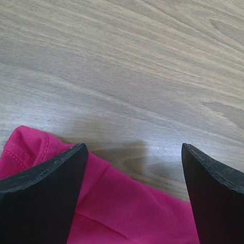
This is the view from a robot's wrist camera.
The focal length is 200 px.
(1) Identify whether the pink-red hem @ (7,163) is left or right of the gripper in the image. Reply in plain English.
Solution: Aligning the TCP with the pink-red hem @ (7,163) requires a shift to the left.
